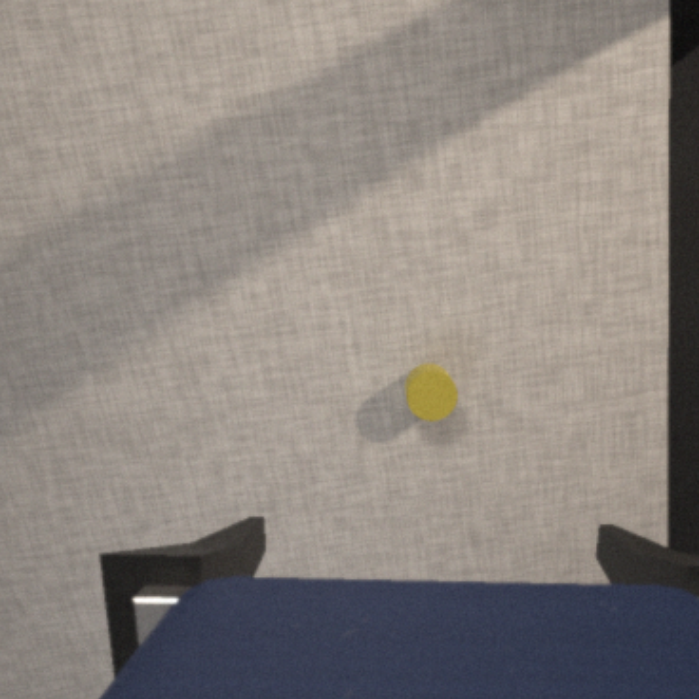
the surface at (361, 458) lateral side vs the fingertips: left
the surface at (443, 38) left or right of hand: right
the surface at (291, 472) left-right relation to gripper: left
